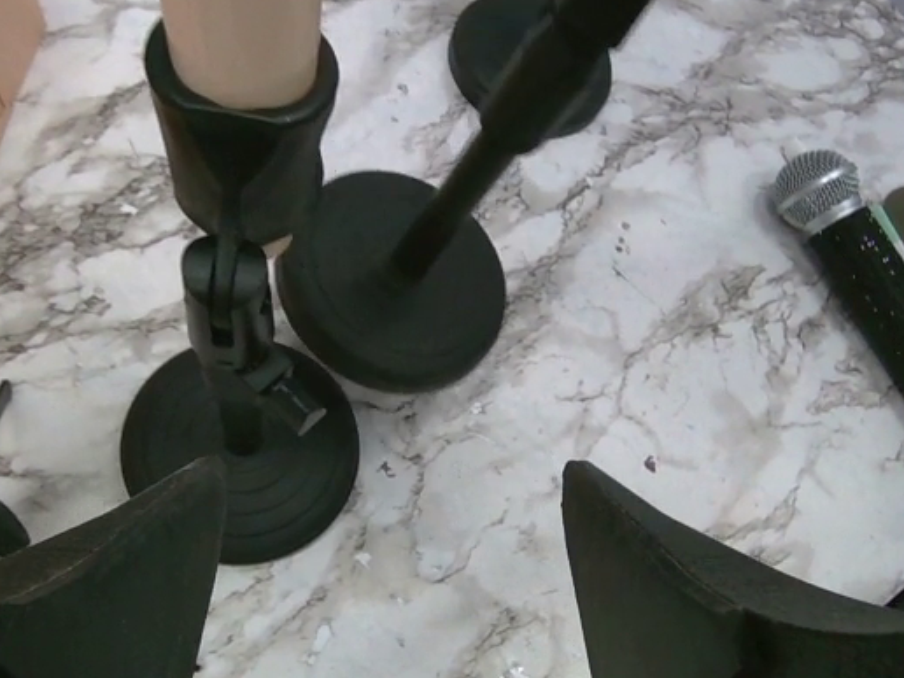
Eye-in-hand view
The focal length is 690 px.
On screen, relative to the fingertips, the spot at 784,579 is lower.
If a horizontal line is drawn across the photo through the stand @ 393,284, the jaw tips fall below it.
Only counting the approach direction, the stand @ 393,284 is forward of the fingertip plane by 156 mm.
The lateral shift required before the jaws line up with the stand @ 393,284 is 7 mm to the left.
